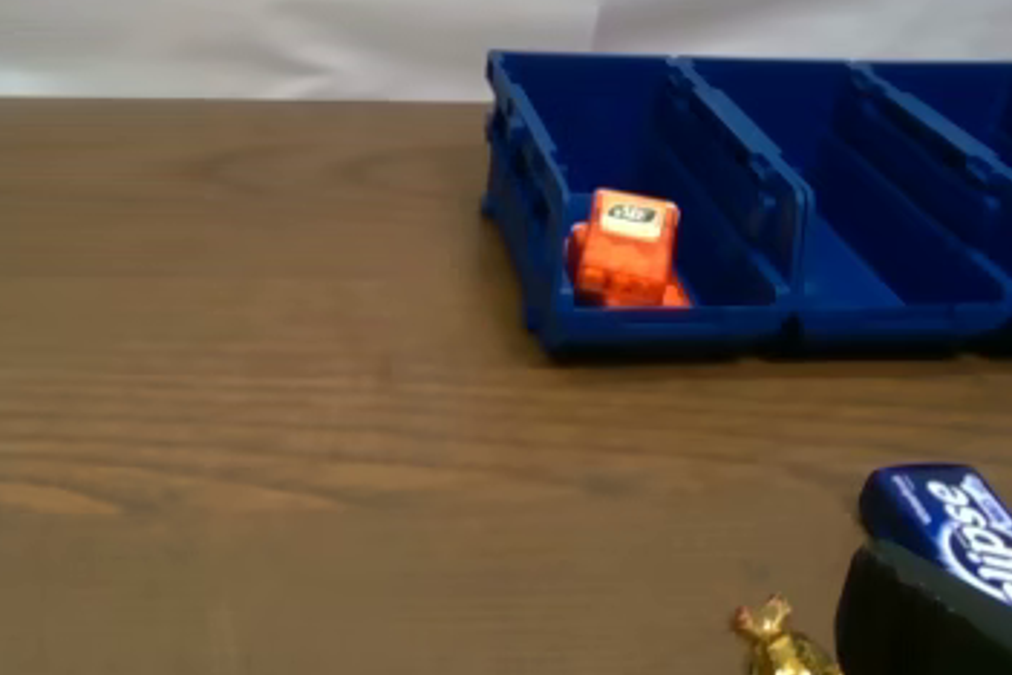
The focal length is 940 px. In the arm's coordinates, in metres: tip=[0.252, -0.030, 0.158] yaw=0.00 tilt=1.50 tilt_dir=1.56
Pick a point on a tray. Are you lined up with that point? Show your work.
Tray: pixel (909, 315)
Going straight down, the gripper lands: below the image
Gap right in the image ≈ 0.217 m
Gap up in the image ≈ 0.266 m
Image right, in the arm's axes = (cos(yaw), sin(yaw)) = (cos(0.00), sin(0.00)) = (1.000, 0.000)
Image up, in the arm's axes = (-sin(yaw), cos(yaw)) = (0.000, 1.000)
Move = gap right * image right + gap up * image up = 0.217 * (1.000, 0.000) + 0.266 * (0.000, 1.000) = (0.217, 0.266) m
New position = tip + move = (0.252, -0.030) + (0.217, 0.266) = (0.469, 0.236) m
Length of the move = sqrt(0.217^2 + 0.266^2) = 0.343 m
Lined up (within 0.02 m)? 0.343 >= 0.02, so no
